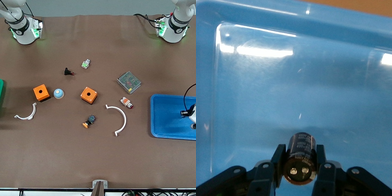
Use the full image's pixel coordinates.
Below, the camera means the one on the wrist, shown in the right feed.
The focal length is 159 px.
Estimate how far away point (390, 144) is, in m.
0.20
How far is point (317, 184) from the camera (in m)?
0.09
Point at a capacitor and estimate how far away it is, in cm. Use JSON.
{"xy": [300, 158], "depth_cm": 12.6}
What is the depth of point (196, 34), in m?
0.16
